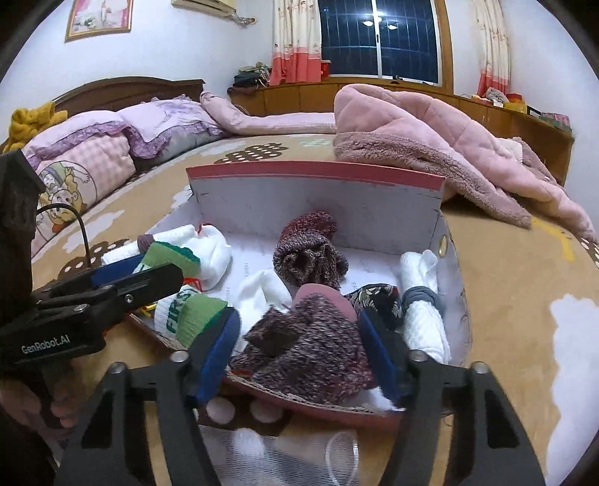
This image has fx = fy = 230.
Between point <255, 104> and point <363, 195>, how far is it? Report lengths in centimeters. 241.0 centimeters
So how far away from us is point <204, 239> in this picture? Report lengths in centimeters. 21.5 centimeters
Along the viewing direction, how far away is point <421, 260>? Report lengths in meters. 0.161 meters
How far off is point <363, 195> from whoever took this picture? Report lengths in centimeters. 19.0 centimeters
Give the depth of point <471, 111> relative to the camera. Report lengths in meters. 1.316 meters
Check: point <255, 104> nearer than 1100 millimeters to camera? no
